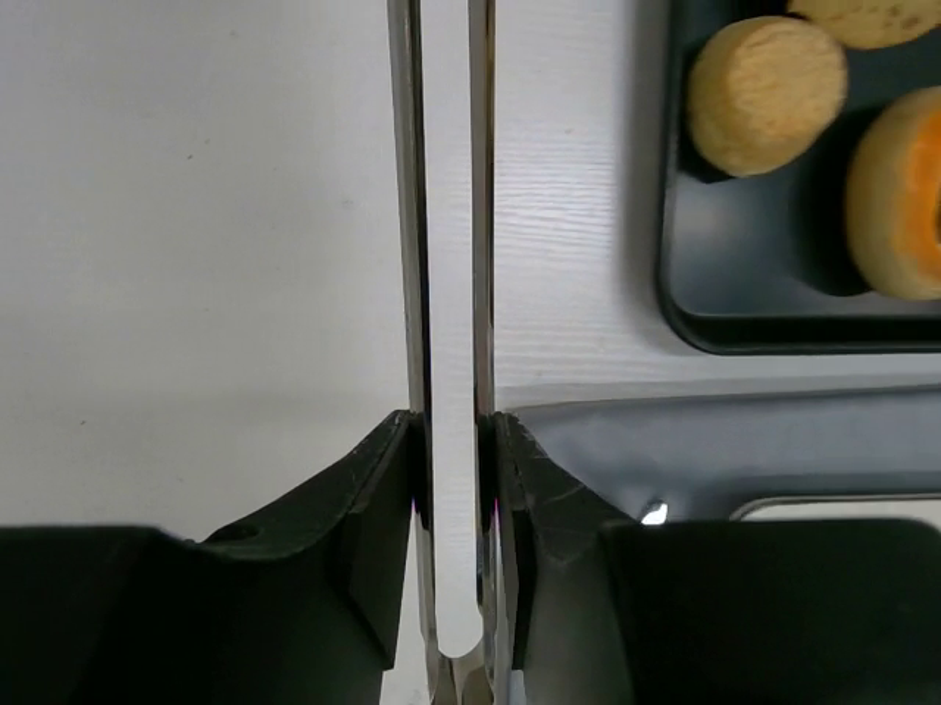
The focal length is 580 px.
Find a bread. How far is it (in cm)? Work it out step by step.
Position in the image: (766, 91)
Endpoints: (710, 40), (812, 142)
Apparent size = sqrt((812 - 710)**2 + (142 - 40)**2) = 144 px
Actual size ~ 6.1 cm
Distance = focal length * actual size / apparent size = 580 * 6.1 / 144 = 24.6 cm
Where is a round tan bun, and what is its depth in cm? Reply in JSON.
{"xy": [874, 28], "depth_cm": 23.8}
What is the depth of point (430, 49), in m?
0.239
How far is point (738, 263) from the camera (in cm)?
28.0
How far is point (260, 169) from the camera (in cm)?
23.4
